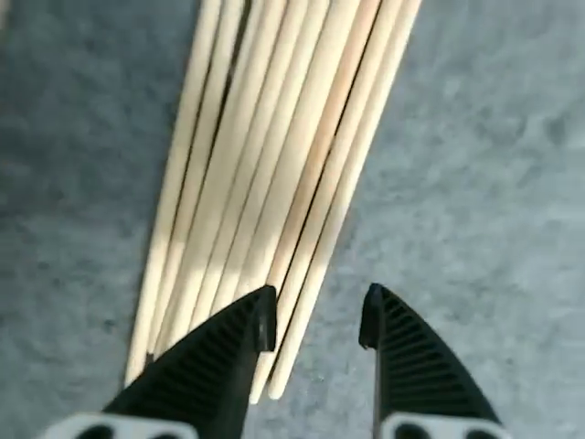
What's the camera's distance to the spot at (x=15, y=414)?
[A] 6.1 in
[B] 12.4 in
[A] 6.1 in
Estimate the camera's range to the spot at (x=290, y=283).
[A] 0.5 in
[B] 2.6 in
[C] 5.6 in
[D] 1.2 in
[C] 5.6 in
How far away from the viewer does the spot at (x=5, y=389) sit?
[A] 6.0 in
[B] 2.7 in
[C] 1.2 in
[A] 6.0 in
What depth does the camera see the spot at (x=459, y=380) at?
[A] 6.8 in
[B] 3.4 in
[B] 3.4 in
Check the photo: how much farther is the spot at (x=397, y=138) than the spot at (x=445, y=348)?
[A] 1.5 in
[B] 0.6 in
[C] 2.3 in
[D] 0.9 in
[A] 1.5 in
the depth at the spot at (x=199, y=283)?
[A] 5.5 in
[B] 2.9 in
[A] 5.5 in
